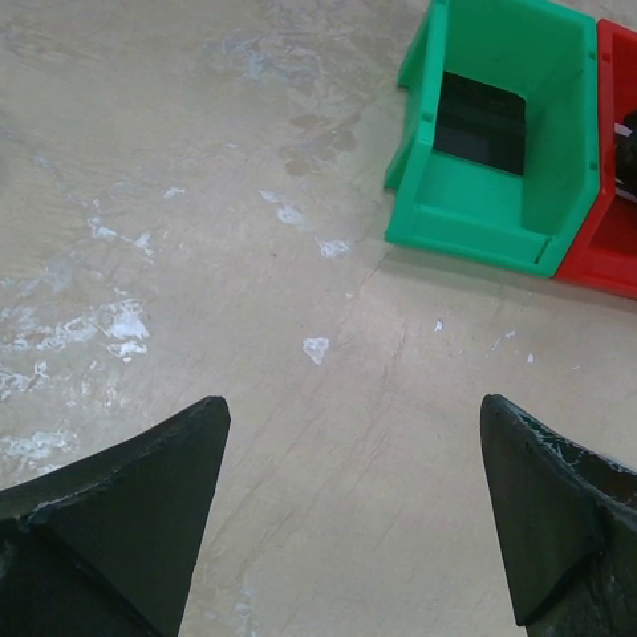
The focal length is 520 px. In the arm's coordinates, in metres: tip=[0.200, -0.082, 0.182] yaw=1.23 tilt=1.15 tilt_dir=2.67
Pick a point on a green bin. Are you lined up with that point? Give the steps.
Green bin: at (531, 49)
Where the gripper would land if lowered straight down: (286, 448)
Offset right in the picture ≈ 0.157 m
Offset up in the picture ≈ 0.283 m
Picture right, in the arm's axes = (cos(yaw), sin(yaw)) = (cos(1.23), sin(1.23)) = (0.334, 0.942)
Picture up, in the arm's axes = (-sin(yaw), cos(yaw)) = (-0.942, 0.334)
Move = offset right * picture right + offset up * picture up = 0.157 * (0.334, 0.942) + 0.283 * (-0.942, 0.334) = (-0.214, 0.242) m
New position = tip + move = (0.200, -0.082) + (-0.214, 0.242) = (-0.014, 0.160) m
Distance to move = sqrt((-0.214)^2 + 0.242^2) = 0.323 m
Lined up (within 0.02 m)? 0.323 >= 0.02, so no
